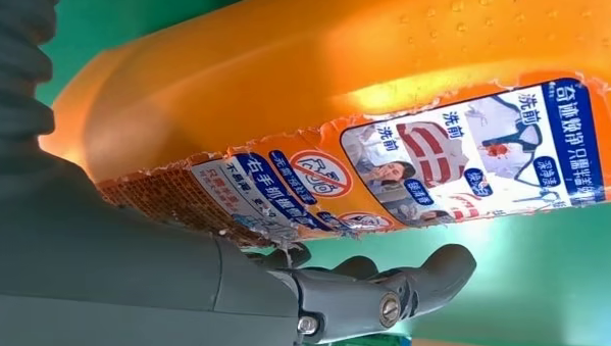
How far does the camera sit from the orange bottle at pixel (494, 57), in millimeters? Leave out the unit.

79

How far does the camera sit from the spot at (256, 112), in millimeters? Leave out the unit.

107

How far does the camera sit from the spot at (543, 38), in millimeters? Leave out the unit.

74

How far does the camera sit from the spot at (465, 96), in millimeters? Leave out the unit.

84

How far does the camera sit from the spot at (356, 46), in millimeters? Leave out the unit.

90

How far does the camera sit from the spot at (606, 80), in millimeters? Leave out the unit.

73

